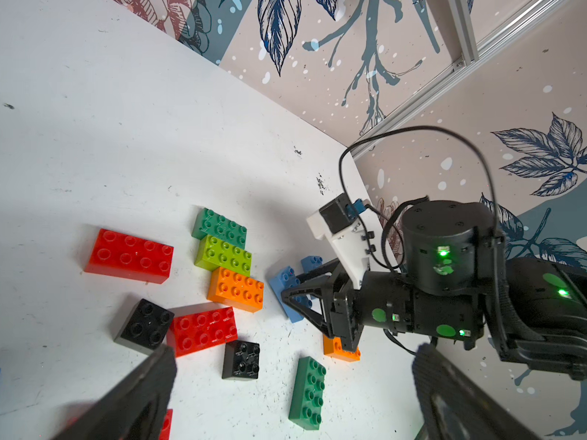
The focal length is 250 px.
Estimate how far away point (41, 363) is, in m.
0.171
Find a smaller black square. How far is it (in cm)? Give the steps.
Position in the image: (242, 352)
Edge pixels: (224, 358), (258, 361)
Span in pixels = √((258 − 224)² + (361 − 358)²) = 34 px
Physical span ≈ 3.5 cm
Depth = focal length × physical span / span in pixels = 250 × 3.5 / 34 = 25.7 cm
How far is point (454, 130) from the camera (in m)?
0.723
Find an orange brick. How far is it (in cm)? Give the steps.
Position in the image: (237, 290)
Edge pixels: (210, 282), (263, 297)
Span in pixels = √((263 − 210)² + (297 − 282)²) = 55 px
Physical span ≈ 6.5 cm
Depth = focal length × physical span / span in pixels = 250 × 6.5 / 55 = 29.5 cm
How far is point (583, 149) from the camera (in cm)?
53.2
